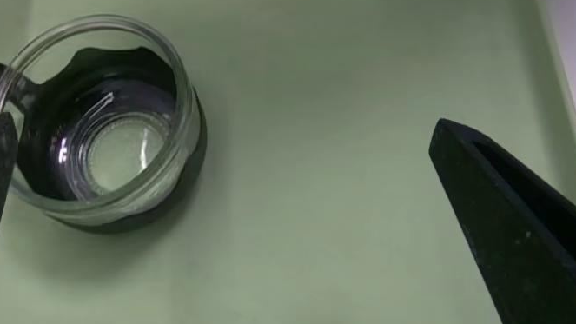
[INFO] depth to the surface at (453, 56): 23.8 cm
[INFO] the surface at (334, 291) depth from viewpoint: 20.8 cm
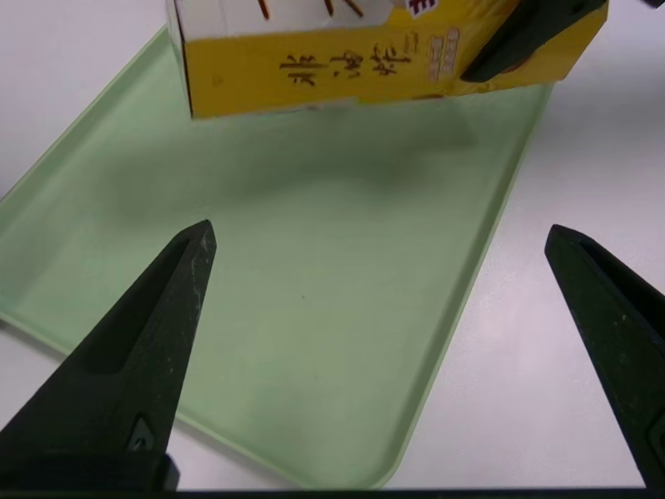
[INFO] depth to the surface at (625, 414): 8.7 cm
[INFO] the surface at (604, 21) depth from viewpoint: 22.1 cm
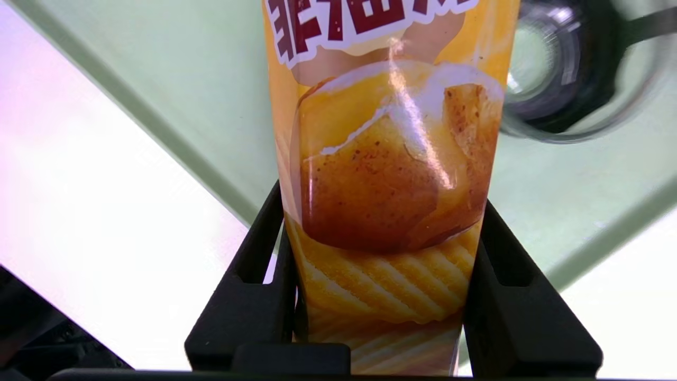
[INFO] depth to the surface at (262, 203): 20.5 cm
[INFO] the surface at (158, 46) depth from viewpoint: 18.6 cm
